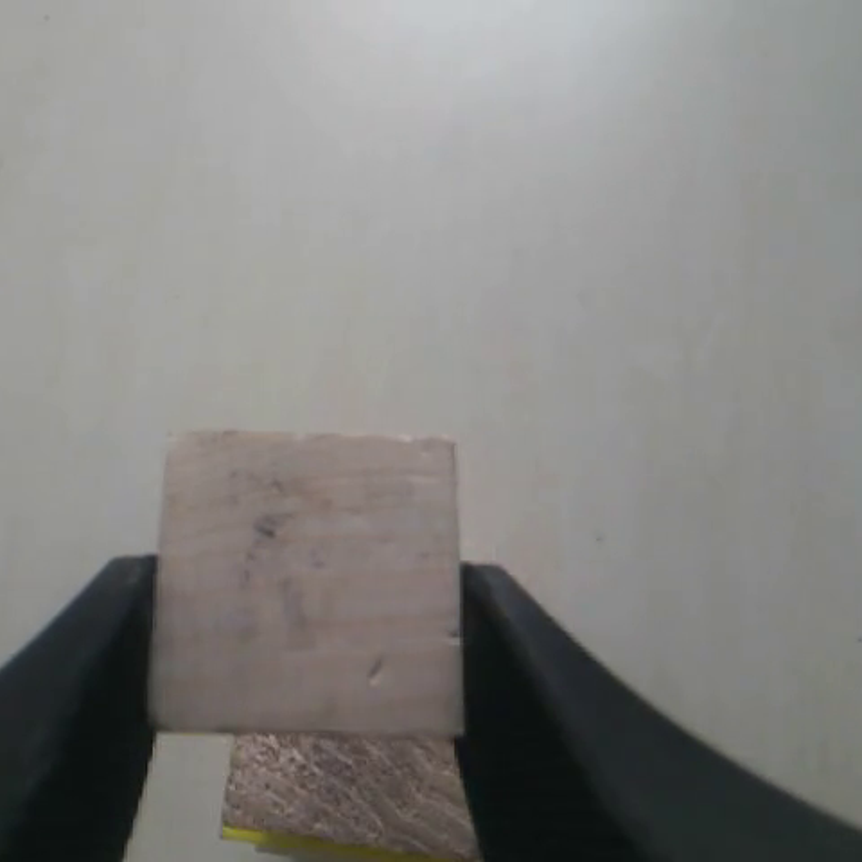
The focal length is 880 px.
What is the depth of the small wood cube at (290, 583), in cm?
11.1
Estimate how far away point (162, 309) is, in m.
0.445
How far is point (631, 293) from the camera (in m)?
0.412
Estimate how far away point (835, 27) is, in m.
0.456
